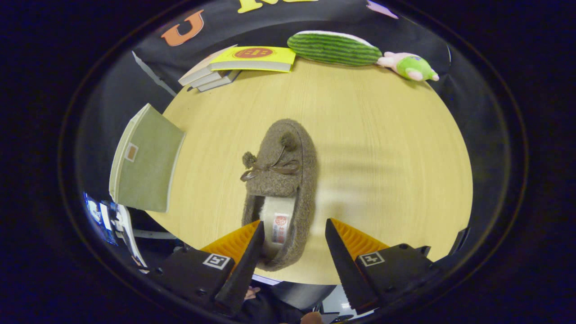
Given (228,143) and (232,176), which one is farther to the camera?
(228,143)

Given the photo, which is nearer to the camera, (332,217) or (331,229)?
(331,229)

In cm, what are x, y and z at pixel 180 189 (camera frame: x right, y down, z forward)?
(-27.8, 7.4, 27.6)

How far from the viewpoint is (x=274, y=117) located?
0.290 m

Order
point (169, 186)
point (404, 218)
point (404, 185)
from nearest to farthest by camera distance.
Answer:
point (404, 218) → point (404, 185) → point (169, 186)

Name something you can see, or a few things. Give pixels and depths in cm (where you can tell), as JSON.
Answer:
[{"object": "small green-and-pink plush toy", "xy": [412, 66]}, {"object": "pale green storage box", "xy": [146, 159]}, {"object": "fuzzy brown slipper", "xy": [281, 179]}, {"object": "round wooden table", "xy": [382, 134], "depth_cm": 23.2}, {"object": "green striped plush", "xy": [335, 47]}]

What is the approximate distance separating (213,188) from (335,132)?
26.4cm

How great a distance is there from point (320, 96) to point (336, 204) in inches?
10.28

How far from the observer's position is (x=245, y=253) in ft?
0.269

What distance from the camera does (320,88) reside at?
309 millimetres

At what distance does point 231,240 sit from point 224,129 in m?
0.292

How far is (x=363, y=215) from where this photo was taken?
185mm

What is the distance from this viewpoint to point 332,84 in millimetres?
311

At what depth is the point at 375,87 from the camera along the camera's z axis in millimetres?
289

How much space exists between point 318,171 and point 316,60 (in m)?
0.433

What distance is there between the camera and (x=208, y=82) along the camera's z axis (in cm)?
38.2

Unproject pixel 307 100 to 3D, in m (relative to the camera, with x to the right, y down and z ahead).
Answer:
(0.033, -0.163, 0.296)

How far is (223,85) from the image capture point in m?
0.414
